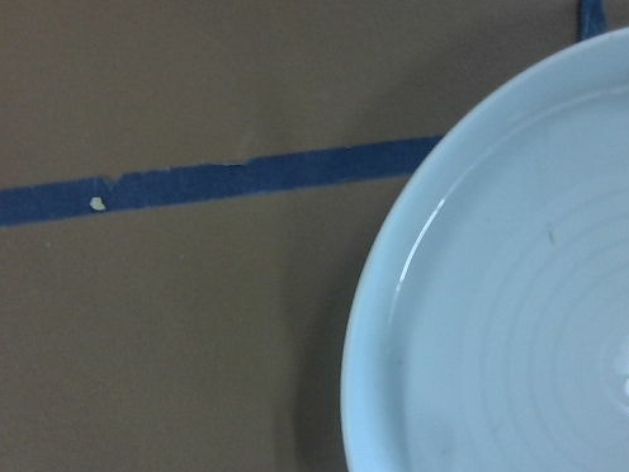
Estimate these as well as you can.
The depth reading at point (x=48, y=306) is 6.3 inches.
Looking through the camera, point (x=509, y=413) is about 6.1 inches away.
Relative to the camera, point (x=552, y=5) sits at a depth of 6.3 inches.
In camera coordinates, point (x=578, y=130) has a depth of 5.9 inches.
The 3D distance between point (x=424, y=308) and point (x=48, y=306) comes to 3.9 inches.
